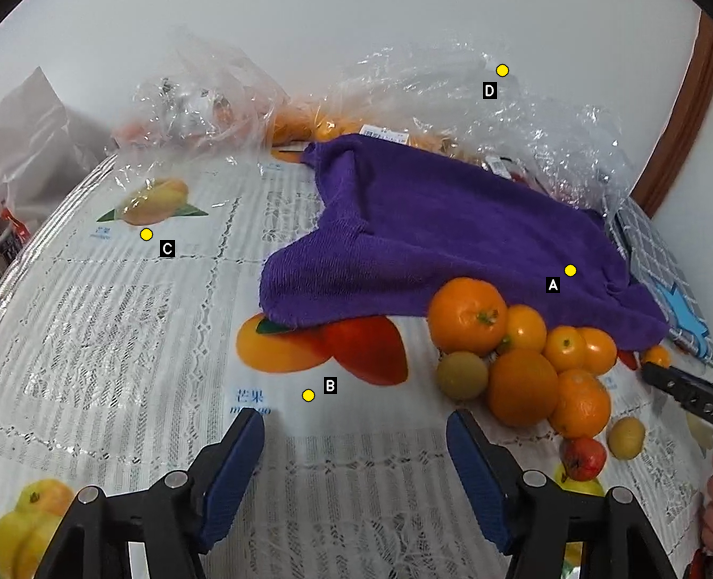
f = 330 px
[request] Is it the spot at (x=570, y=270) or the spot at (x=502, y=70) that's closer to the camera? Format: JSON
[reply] {"value": "spot at (x=570, y=270)"}
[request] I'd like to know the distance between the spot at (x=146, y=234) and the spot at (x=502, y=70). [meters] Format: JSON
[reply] {"value_m": 0.514}
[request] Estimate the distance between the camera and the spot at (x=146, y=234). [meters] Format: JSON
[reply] {"value_m": 0.185}
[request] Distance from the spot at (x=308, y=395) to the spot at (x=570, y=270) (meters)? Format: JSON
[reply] {"value_m": 0.282}
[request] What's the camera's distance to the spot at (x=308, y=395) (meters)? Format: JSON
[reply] {"value_m": 0.131}
